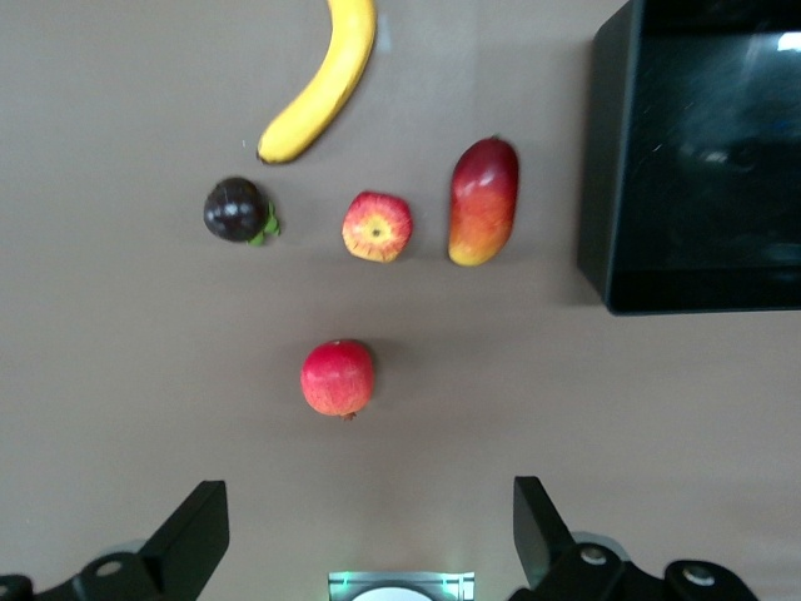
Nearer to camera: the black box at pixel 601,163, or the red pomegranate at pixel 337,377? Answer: The black box
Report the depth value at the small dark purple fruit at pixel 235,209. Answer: 44.4 cm
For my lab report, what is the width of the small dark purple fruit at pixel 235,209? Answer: 5.7 cm
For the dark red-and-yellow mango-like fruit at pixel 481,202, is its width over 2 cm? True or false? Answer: True
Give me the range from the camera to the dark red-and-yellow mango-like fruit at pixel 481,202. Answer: 43.6 cm
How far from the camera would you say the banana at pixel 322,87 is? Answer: 42.3 cm
